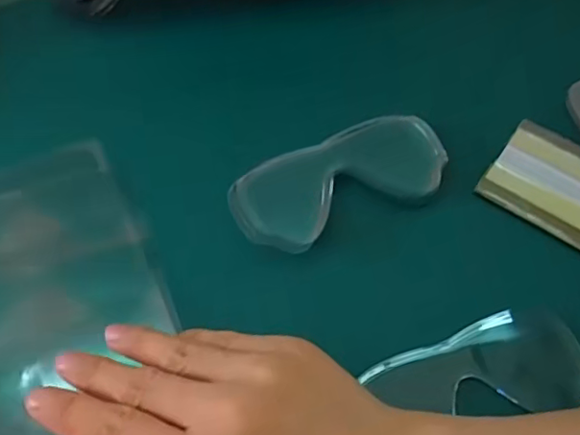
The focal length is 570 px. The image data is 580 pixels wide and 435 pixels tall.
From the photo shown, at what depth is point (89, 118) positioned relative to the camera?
0.527m

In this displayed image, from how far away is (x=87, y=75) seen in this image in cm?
52.4

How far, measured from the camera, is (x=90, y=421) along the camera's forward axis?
0.220 m

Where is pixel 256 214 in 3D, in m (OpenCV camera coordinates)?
(-0.021, -0.002, 0.360)

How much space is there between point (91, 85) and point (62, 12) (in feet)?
0.208

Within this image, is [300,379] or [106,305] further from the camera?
[106,305]

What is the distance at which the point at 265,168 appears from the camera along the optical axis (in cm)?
37.7

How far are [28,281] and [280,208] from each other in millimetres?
163

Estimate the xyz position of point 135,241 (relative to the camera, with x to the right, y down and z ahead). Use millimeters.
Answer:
(-98, 15, 368)

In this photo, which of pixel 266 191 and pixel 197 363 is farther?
pixel 266 191

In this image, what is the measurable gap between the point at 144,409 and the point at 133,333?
0.044 m

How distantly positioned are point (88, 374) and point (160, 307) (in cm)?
10.4

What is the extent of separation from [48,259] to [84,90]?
0.690ft

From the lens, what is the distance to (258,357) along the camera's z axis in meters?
0.229

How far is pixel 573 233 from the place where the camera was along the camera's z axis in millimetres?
360

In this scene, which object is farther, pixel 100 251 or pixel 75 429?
pixel 100 251

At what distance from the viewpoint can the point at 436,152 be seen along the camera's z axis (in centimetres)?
37.8

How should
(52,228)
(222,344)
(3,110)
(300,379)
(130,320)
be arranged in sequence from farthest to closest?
(3,110), (52,228), (130,320), (222,344), (300,379)

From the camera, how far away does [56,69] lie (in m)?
0.508

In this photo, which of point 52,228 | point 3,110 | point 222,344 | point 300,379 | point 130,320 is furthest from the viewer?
point 3,110

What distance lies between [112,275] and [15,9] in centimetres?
27.3

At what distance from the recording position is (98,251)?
1.209 feet

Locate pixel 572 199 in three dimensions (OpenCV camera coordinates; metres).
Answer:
(0.186, -0.012, 0.369)
